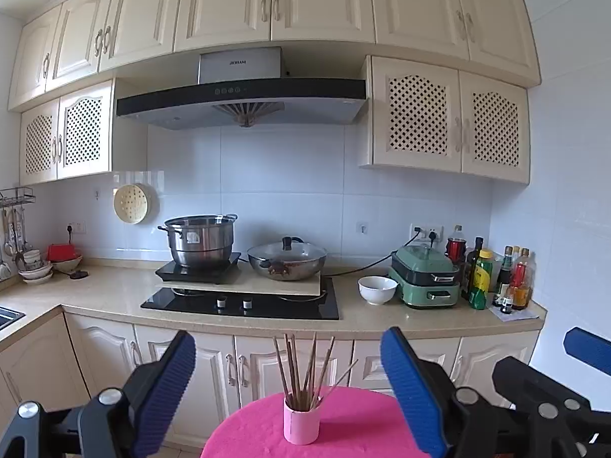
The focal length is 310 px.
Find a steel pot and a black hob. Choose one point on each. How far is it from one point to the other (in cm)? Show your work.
Steel pot: pixel (293, 259), depth ≈ 117.5 cm
Black hob: pixel (271, 306), depth ≈ 114.7 cm
Difference across the image ≈ 19.7 cm
Depth difference = 117.5 - 114.7 = 2.8 cm
Straight-line distance = √(difference across the image² + depth difference²) = √(19.7² + 2.8²) = 19.9 cm
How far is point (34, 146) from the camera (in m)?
1.18
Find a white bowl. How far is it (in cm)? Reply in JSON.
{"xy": [377, 290], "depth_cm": 110.8}
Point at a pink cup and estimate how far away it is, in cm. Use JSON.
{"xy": [302, 426], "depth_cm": 58.6}
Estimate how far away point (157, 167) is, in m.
1.48
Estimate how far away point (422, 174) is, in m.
1.38
